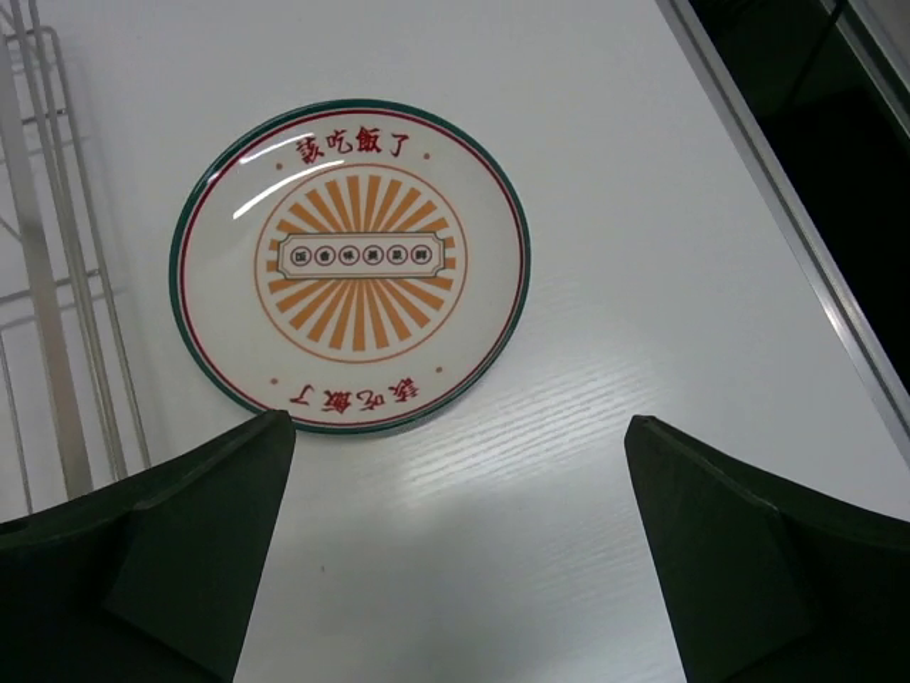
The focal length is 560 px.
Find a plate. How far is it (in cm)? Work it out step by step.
Pixel: (351, 245)
Opposite edges: (171, 266), (528, 266)
Size in the image = 528 - 171 = 357 px
Physical size ≈ 20.3 cm
Distance = focal length × physical size / size in the image = 560 × 20.3 / 357 = 31.8 cm
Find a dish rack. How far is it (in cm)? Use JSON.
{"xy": [71, 420], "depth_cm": 30.1}
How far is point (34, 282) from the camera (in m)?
0.321
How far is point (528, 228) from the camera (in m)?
0.320
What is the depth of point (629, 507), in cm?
29.9
